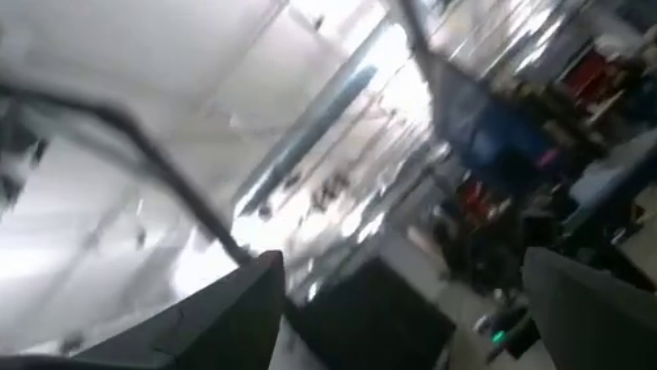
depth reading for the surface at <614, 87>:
4.70 m.
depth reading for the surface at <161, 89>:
2.82 m.
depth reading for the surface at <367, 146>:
4.86 m.
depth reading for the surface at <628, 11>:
4.49 m.
